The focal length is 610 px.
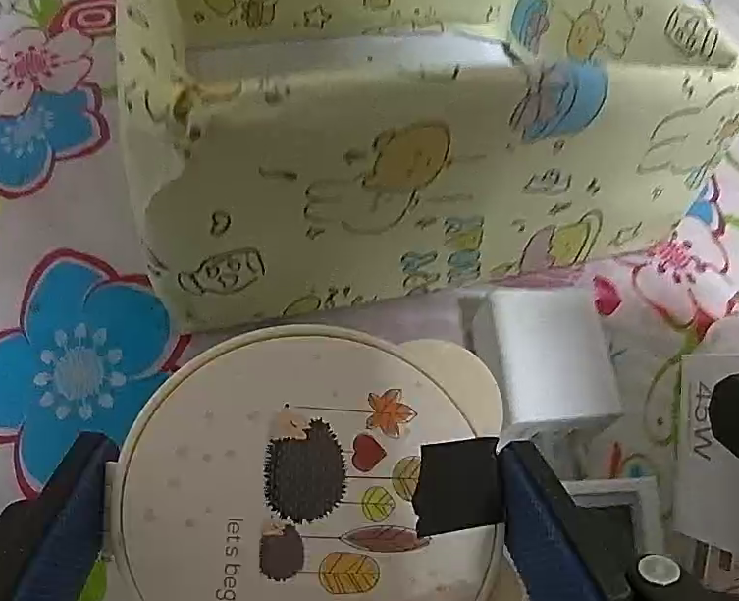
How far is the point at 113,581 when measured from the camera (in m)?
0.15

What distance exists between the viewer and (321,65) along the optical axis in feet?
0.84

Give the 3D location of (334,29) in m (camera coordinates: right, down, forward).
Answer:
(-0.015, -0.129, 0.269)

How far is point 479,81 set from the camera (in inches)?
5.06

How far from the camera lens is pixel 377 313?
20.9 centimetres

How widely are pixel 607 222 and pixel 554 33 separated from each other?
11.4 cm

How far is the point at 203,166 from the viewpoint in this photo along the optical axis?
12.3cm

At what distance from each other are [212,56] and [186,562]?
22.5cm

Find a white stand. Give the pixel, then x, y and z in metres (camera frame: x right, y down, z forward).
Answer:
(304, 510), at (-0.011, 0.038, 0.105)

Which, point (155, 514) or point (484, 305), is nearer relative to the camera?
point (155, 514)

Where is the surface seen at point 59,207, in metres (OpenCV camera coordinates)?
(-0.122, -0.037, 0.215)

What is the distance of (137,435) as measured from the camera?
106 millimetres

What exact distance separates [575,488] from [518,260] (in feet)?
0.27

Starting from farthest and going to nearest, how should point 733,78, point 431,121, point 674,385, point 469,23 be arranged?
1. point 469,23
2. point 674,385
3. point 733,78
4. point 431,121

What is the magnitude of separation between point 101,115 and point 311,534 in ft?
0.72

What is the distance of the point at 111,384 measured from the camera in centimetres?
18.2

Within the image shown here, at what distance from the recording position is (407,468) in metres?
0.11
